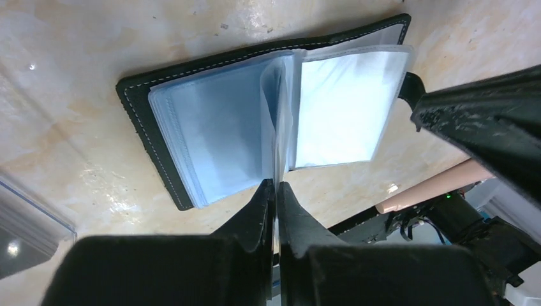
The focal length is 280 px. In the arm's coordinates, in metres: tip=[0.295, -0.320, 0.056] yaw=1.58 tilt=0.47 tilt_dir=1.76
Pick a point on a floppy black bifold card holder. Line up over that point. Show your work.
Floppy black bifold card holder: at (134, 85)
Where the gripper would land: (251, 151)
Gap right in the picture ~ -0.048 m
Gap up in the picture ~ 0.058 m
Picture right, in the arm's axes = (cos(yaw), sin(yaw)) = (cos(1.58), sin(1.58)) = (-0.009, 1.000)
Picture up, in the arm's axes = (-sin(yaw), cos(yaw)) = (-1.000, -0.009)
Move = gap right * picture right + gap up * picture up = -0.048 * (-0.009, 1.000) + 0.058 * (-1.000, -0.009) = (-0.058, -0.049) m
New position = tip + move = (0.295, -0.320) + (-0.058, -0.049) = (0.237, -0.369) m
Distance to move = sqrt((-0.058)**2 + (-0.049)**2) = 0.076 m
Lined up before moving (within 0.02 m)? 0.076 >= 0.02, so no
